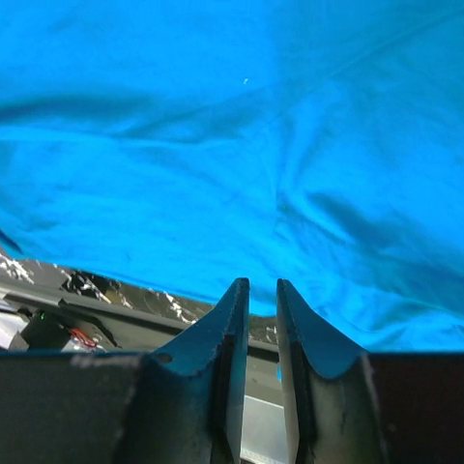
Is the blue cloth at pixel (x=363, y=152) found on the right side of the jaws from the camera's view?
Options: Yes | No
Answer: Yes
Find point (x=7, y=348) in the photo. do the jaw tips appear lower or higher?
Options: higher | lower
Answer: higher
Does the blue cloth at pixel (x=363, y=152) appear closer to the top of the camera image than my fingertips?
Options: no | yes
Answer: yes
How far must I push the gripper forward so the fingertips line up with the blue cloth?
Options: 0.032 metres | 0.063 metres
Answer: 0.063 metres
